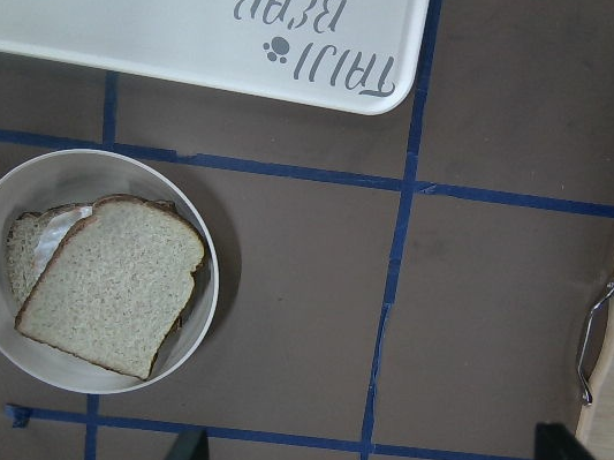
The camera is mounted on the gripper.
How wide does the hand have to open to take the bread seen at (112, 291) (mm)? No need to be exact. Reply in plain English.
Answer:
About 101 millimetres, judging by the image.
